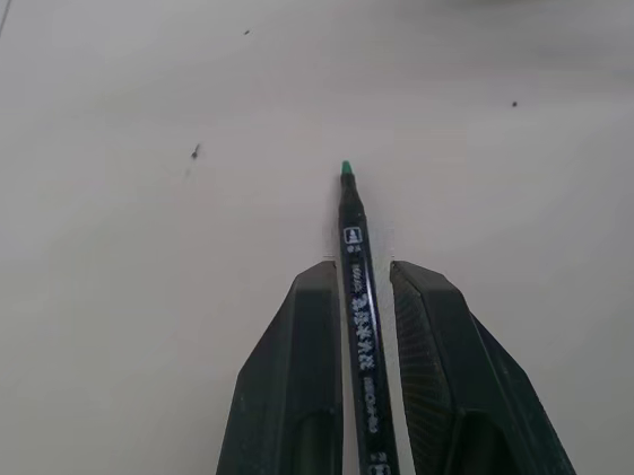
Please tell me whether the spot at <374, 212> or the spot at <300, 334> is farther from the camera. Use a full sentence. Comparing the spot at <374, 212> with the spot at <300, 334>, the object at greater depth is the spot at <374, 212>.
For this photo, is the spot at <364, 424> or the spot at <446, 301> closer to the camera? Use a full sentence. Of the spot at <364, 424> and the spot at <446, 301>, the one in front from the camera's view is the spot at <446, 301>.
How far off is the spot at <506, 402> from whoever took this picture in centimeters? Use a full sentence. The z-distance from the camera to the spot at <506, 402> is 6.1 cm.
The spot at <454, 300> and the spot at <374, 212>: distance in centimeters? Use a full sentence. Measured point to point, the spot at <454, 300> and the spot at <374, 212> are 7.3 cm apart.
